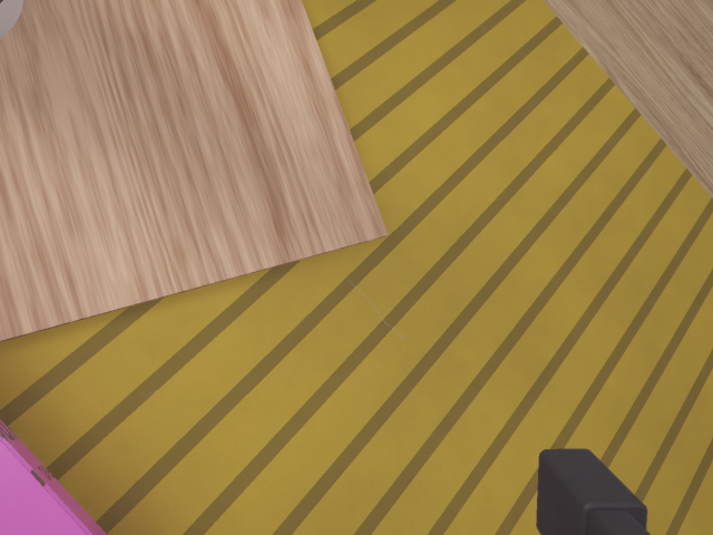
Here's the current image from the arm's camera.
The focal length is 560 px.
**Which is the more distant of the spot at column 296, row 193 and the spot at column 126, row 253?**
the spot at column 296, row 193

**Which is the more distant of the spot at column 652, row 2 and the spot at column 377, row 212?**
the spot at column 652, row 2

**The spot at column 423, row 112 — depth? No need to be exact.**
10 in

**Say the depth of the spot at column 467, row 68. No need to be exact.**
11 in

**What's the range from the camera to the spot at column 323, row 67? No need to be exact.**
10 in

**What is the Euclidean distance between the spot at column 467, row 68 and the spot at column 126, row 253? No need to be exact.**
7 in

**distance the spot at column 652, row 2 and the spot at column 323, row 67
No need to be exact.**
87 in

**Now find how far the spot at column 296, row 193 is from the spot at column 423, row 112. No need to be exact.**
3 in

